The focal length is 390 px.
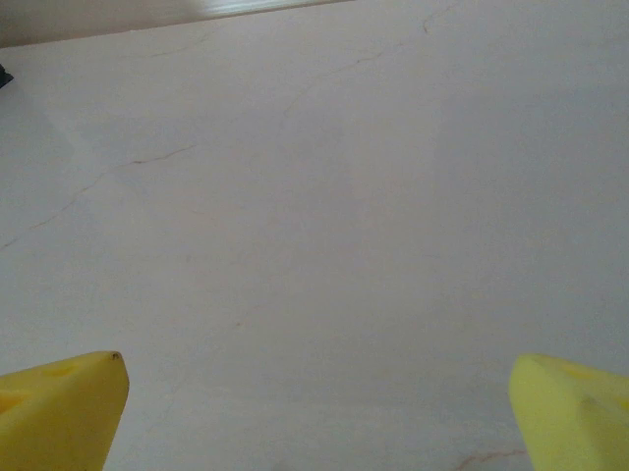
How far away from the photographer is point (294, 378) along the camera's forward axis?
16.2 centimetres

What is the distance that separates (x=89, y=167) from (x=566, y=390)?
1.026 feet

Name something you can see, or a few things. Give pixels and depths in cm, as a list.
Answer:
- pale table [314, 196]: 22.4 cm

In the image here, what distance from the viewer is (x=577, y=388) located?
0.07m

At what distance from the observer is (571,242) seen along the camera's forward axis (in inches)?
6.97

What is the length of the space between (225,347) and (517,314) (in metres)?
0.13

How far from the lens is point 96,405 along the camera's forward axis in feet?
0.27

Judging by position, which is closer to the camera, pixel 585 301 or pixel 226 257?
pixel 585 301

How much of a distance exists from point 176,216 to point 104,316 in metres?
0.07

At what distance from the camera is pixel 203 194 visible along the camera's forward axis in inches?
9.58

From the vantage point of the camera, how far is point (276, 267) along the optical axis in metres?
0.20

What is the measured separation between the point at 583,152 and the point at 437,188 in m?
0.08

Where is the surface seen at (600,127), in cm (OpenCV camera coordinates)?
(16.5, -6.2, 21.8)

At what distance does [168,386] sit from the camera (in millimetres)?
170

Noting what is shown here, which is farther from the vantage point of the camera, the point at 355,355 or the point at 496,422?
the point at 355,355

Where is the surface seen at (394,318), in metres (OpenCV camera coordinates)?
(0.036, 0.037, 0.171)

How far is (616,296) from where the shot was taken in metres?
0.16

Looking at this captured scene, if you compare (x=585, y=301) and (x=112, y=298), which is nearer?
(x=585, y=301)
